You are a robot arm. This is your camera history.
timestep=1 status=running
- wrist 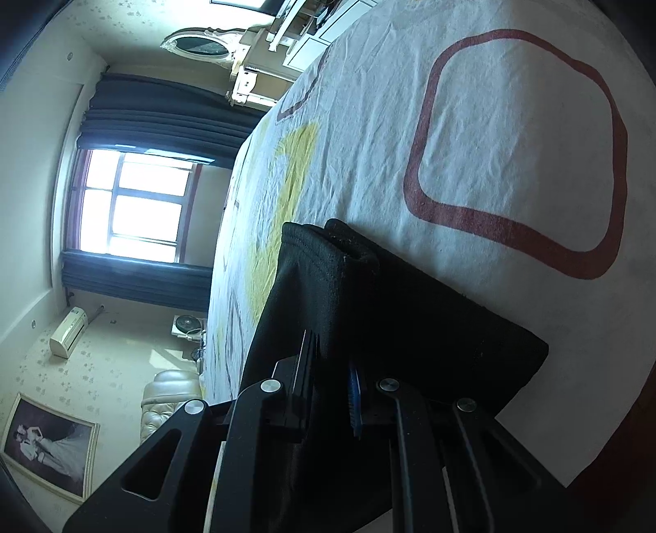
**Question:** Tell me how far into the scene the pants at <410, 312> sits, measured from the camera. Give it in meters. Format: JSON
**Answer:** {"value_m": 0.090}

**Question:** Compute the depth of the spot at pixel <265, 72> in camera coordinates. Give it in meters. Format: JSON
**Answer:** {"value_m": 1.392}

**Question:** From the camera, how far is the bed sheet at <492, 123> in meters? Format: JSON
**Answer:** {"value_m": 0.062}

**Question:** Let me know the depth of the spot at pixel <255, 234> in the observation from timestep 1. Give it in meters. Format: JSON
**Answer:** {"value_m": 0.353}

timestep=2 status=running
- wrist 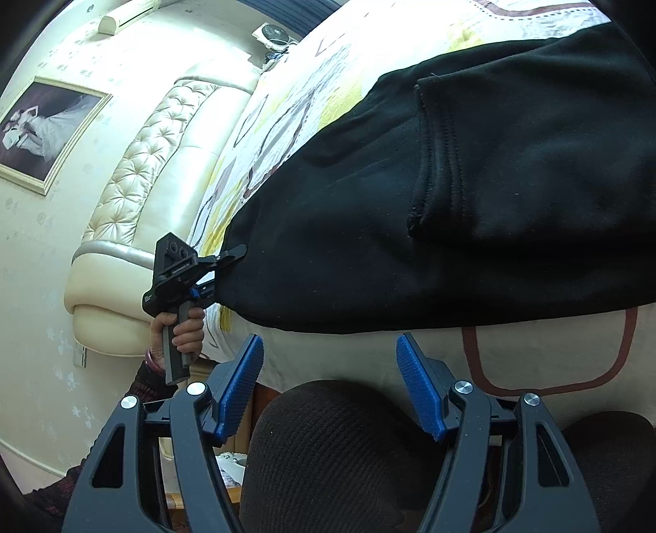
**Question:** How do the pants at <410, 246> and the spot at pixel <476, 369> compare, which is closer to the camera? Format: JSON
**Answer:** {"value": "spot at pixel <476, 369>"}

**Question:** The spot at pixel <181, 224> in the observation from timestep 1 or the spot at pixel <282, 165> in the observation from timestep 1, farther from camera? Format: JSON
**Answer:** {"value": "spot at pixel <181, 224> in the observation from timestep 1"}

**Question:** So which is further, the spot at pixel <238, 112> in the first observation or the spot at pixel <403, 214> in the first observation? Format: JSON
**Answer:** {"value": "spot at pixel <238, 112> in the first observation"}

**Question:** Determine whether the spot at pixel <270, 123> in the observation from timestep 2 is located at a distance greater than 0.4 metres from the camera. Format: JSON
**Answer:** {"value": true}

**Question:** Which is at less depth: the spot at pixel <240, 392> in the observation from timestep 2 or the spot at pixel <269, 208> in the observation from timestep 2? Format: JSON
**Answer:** {"value": "spot at pixel <240, 392> in the observation from timestep 2"}

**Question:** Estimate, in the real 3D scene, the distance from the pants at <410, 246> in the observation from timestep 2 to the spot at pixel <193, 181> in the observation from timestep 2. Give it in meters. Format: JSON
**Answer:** {"value_m": 1.048}

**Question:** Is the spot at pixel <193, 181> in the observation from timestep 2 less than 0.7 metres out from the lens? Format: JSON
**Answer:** {"value": false}

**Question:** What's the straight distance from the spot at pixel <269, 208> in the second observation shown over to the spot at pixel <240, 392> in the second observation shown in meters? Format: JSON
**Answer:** {"value_m": 0.239}

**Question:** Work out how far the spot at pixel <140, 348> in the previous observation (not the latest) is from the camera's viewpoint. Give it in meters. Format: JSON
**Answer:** {"value_m": 2.020}

